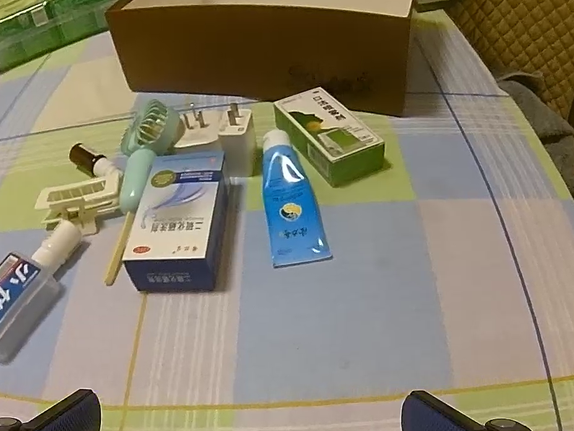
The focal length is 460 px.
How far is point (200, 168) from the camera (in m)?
0.377
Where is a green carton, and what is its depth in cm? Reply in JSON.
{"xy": [54, 9], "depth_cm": 61.2}
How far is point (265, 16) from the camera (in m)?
0.403
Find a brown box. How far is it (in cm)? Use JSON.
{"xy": [270, 23], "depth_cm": 40.9}
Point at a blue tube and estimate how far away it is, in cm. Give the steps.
Position in the image: (298, 239)
Opposite edges: (263, 200), (313, 192)
Size in pixels = sqrt((313 - 263)^2 + (200 - 192)^2) = 51 px
Actual size: about 4.2 cm
Distance = focal length * actual size / size in pixels = 460 * 4.2 / 51 = 37.9 cm
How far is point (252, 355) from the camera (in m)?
0.318
